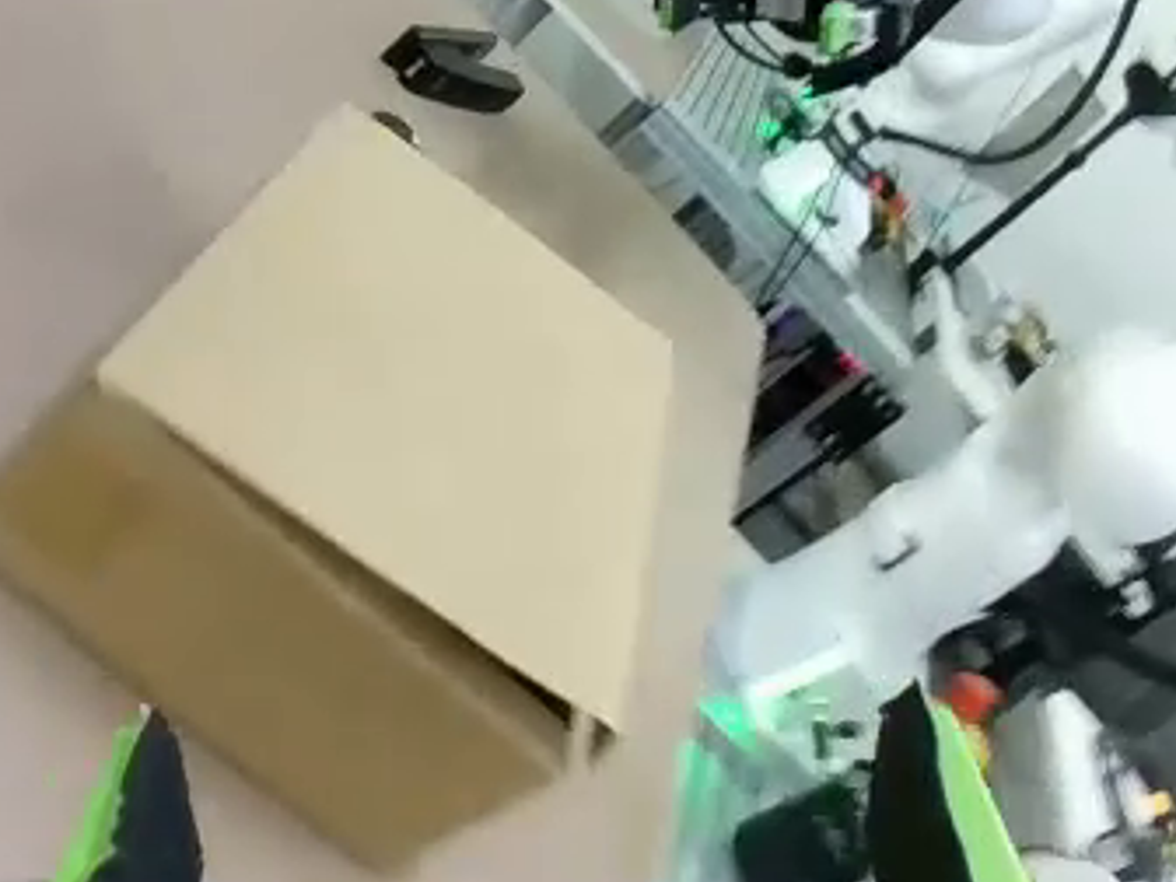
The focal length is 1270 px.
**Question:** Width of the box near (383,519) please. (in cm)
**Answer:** Looks like 18.2 centimeters.

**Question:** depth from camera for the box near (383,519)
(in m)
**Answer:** The depth is 0.360 meters.

